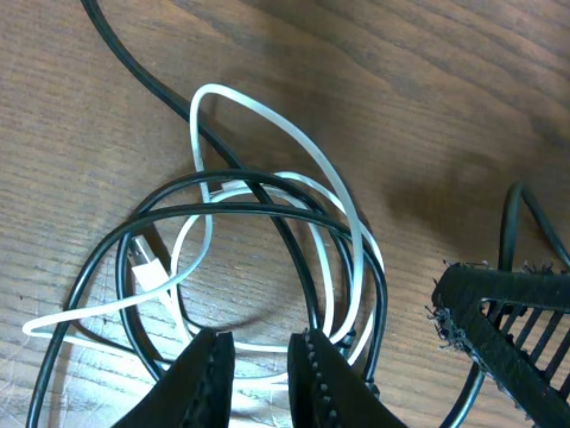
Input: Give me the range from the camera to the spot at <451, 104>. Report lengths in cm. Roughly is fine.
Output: About 20 cm.
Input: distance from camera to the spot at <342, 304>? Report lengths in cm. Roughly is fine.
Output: The depth is 19 cm.
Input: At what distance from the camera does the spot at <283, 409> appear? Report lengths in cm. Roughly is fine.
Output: It's roughly 19 cm from the lens.
